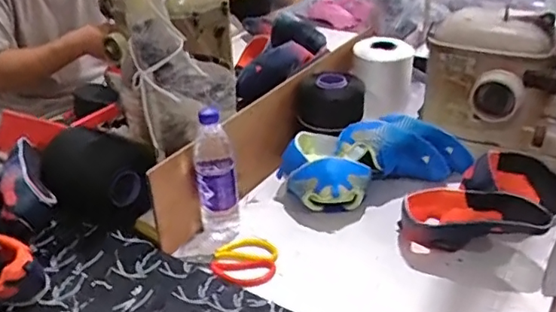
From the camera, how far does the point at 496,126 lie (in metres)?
1.002

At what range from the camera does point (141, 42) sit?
2.733 feet

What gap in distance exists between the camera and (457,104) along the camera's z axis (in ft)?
3.490

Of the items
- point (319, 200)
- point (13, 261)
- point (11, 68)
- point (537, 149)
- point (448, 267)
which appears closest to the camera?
point (13, 261)

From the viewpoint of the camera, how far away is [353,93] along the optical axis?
1.039 metres

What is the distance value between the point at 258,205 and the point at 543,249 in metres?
0.483

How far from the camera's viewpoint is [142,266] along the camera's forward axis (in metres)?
0.823

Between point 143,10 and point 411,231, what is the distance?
1.740ft

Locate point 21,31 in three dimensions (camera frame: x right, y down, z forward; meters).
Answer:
(-0.677, -0.328, 1.432)

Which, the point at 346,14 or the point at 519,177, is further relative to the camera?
the point at 346,14

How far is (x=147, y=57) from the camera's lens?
0.852 meters

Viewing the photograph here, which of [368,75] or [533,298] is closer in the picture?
[533,298]

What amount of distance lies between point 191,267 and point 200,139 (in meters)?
0.198

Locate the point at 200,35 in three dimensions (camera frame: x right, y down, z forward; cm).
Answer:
(-17.2, -26.8, 121.0)

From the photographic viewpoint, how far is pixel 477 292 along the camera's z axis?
0.787 m

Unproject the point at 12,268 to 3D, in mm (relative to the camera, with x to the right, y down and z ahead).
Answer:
(-352, 149, 721)

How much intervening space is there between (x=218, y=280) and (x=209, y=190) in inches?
5.80

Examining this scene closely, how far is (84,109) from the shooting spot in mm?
1260

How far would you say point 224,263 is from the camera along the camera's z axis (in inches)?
33.08

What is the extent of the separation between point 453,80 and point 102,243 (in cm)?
72.5

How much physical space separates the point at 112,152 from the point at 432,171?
0.574 m

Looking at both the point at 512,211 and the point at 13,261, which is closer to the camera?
the point at 13,261

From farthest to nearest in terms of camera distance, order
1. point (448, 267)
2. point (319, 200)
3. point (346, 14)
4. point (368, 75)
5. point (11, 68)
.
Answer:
point (346, 14)
point (11, 68)
point (368, 75)
point (319, 200)
point (448, 267)
